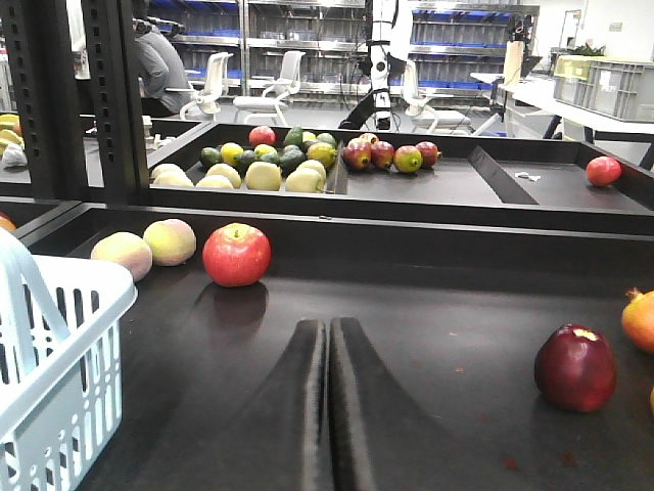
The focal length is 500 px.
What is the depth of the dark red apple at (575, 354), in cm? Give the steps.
True size ~ 8.4 cm
Opposite edges: (575, 324), (575, 410)
Size in the image = 410 - 324 = 86 px
Depth = focal length * true size / size in the image = 500 * 8.4 / 86 = 48.8 cm
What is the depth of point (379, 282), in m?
0.79
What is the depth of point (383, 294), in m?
0.76
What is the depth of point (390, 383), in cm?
8.8
